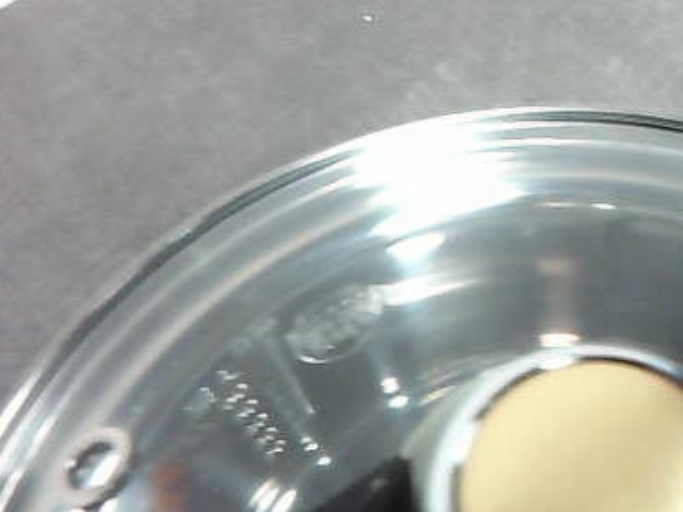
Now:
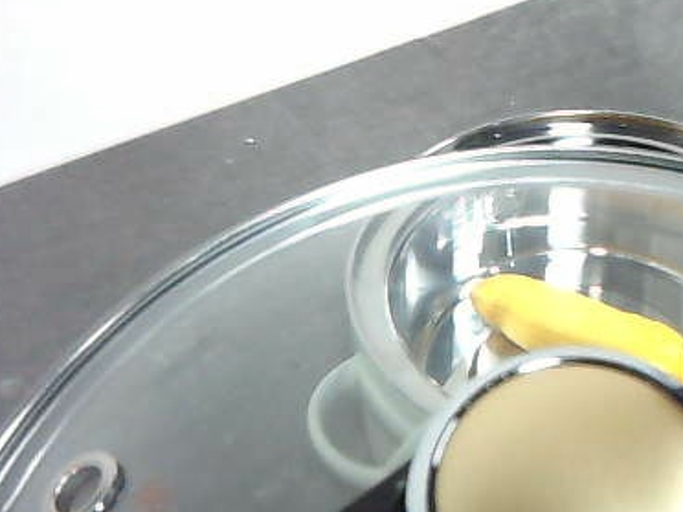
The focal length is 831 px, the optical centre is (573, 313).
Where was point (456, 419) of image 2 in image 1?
moved
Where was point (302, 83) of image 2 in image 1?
[12, 16]
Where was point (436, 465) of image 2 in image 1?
moved
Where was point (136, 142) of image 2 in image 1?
out of view
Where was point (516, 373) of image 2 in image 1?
moved
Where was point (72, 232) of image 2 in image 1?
out of view
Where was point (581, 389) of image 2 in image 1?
moved
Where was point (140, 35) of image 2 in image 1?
out of view
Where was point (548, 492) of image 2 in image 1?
moved
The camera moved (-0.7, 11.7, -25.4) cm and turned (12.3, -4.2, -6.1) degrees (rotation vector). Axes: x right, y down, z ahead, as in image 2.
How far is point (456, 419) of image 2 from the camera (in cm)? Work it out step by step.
In image 1: it moved, so can't triangulate
Estimated depth ≈ 11.0 cm
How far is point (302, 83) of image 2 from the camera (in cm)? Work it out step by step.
In image 1: (12, 16)
Lens distortion: small
Without the rotation = (12, 16) rotated by (-12.3, 4.2, 6.1) degrees = (146, 165)
Parallax in x = 146 - 302 = -156 px
Pixels from centre = 146 - 573 = -427 px
Depth = (focal length × move right - pixels from centre × move ahead) / parallax = (831 × (-0.7) - (-427) × (-25.4)) / (-156) = (-581.7 - 10845.8) / (-156) = -11427.5 / (-156) = 73.3 cm
